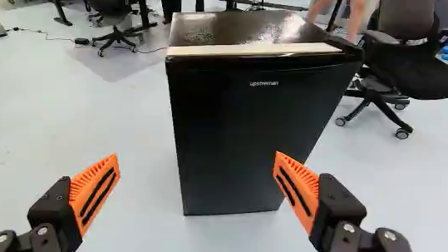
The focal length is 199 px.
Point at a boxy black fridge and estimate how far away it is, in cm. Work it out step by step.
Position in the image: (248, 139)
Edges: (172, 114), (335, 109)
Size in pixels = √((335 − 172)² + (114 − 109)²) = 163 px
Physical size ≈ 45.1 cm
Distance = focal length × physical size / size in pixels = 199 × 45.1 / 163 = 55.1 cm
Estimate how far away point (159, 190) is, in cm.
101.6
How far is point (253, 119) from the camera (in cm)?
55.9
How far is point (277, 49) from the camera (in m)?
0.482
